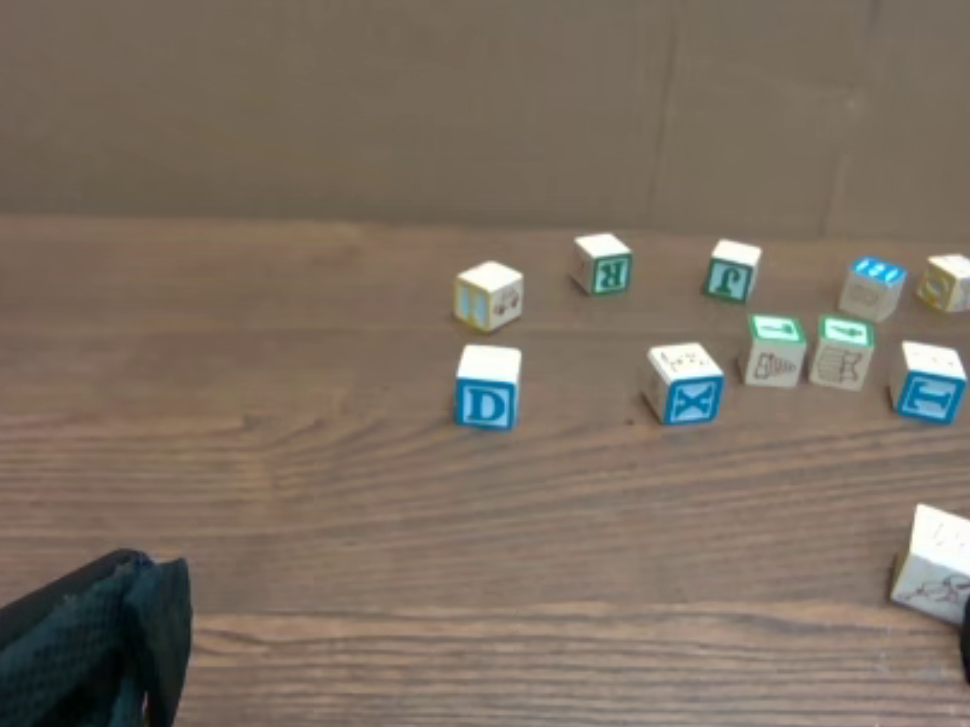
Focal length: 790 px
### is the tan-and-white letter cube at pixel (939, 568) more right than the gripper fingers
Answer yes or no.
yes

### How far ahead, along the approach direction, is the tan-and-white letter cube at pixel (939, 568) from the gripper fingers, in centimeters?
Looking down the gripper's axis, the fingertips are behind the tan-and-white letter cube at pixel (939, 568) by 15.6 centimeters.

